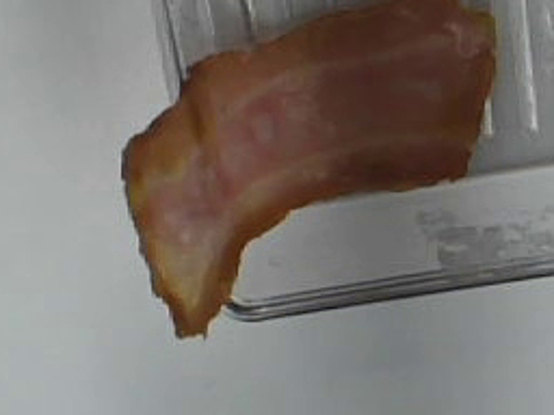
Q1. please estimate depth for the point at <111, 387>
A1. 29.1cm

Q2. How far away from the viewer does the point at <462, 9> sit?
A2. 25.7cm

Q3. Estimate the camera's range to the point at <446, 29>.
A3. 25.8cm

